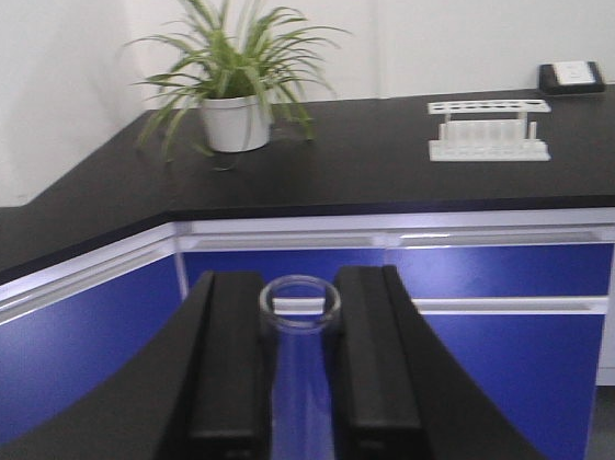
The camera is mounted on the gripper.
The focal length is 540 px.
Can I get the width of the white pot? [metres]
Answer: roughly 0.143 m
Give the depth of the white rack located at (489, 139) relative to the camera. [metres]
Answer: roughly 1.078 m
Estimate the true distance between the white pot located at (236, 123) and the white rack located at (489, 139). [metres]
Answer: roughly 0.526 m
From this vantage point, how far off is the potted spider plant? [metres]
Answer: roughly 1.154 m
